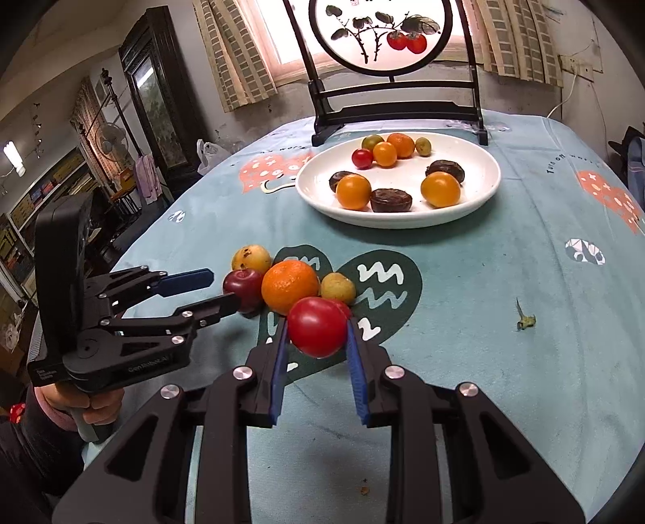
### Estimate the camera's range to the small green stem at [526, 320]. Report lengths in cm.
12.7 cm

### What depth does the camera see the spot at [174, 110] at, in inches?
44.8 in

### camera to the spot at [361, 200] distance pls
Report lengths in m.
0.243 m

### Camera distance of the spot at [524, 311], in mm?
133 mm

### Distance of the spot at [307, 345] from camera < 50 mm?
Nope

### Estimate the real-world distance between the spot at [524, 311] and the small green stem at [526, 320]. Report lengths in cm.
0.8 cm

